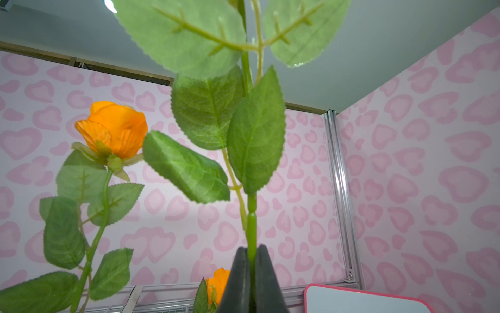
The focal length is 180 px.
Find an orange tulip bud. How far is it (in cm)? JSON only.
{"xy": [115, 125], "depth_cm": 18.6}
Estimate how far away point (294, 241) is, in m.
0.552
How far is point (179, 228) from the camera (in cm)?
46.5
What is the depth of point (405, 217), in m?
0.464
